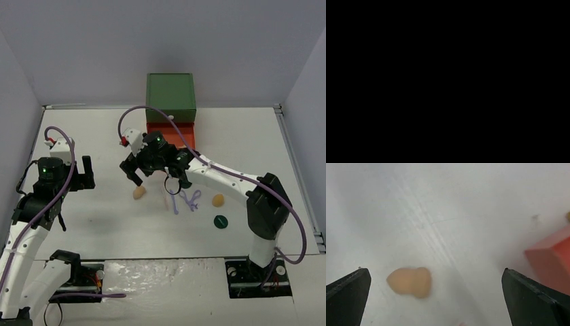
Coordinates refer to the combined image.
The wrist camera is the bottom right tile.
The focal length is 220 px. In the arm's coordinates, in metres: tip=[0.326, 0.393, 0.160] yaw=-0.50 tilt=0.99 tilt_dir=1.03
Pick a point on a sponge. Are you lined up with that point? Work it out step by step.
Sponge: at (409, 281)
Where the gripper would land, going straight down: (430, 271)
Gap right in the image ≈ -0.025 m
Gap up in the image ≈ -0.011 m
Image right, in the arm's axes = (cos(yaw), sin(yaw)) = (cos(-0.50), sin(-0.50)) = (0.878, -0.479)
Image up, in the arm's axes = (-sin(yaw), cos(yaw)) = (0.479, 0.878)
Move = gap right * image right + gap up * image up = -0.025 * (0.878, -0.479) + (-0.011) * (0.479, 0.878) = (-0.027, 0.002) m
New position = tip + move = (0.326, 0.393) + (-0.027, 0.002) = (0.299, 0.395) m
Distance to move = sqrt((-0.027)^2 + 0.002^2) = 0.027 m
Lined up (within 0.02 m)? 0.027 >= 0.02, so no
